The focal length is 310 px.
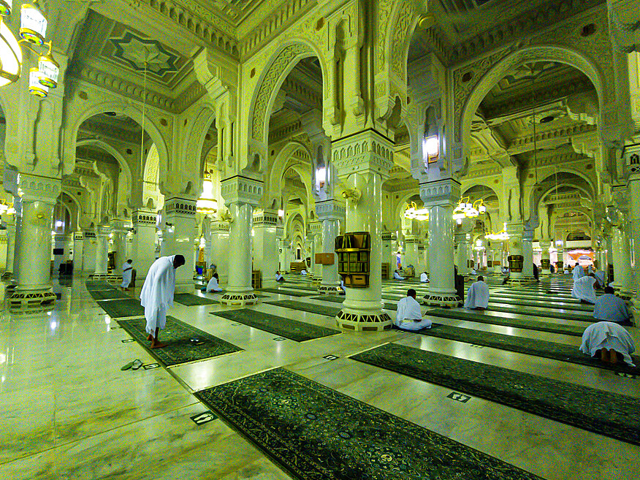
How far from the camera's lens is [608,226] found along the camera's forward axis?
12.6 m

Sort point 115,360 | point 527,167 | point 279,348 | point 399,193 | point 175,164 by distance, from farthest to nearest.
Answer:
1. point 399,193
2. point 527,167
3. point 175,164
4. point 279,348
5. point 115,360

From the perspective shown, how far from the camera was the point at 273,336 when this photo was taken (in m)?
4.28

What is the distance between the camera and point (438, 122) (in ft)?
24.7

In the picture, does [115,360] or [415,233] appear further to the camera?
[415,233]

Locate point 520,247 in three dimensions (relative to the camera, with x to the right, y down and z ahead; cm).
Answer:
(846, 31, 1355)

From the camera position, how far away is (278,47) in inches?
253

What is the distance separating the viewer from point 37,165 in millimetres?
6169

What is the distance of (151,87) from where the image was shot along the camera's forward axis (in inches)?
349

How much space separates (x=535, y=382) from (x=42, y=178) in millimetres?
8747

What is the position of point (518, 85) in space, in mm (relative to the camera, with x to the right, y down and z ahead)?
(5653, -4435, 9164)

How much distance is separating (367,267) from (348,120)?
7.91ft

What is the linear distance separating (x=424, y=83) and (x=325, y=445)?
310 inches

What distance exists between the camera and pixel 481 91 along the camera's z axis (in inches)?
298

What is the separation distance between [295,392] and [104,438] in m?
1.26

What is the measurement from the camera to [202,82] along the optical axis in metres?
7.37

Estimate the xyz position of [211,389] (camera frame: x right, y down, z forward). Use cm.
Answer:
(-87, 119, 244)

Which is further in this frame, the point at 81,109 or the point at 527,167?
the point at 527,167

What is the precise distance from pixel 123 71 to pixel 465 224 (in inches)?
575

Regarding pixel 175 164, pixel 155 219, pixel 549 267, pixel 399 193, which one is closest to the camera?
pixel 175 164

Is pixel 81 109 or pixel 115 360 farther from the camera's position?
pixel 81 109

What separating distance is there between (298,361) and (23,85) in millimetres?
7757

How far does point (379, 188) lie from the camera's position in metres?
5.15
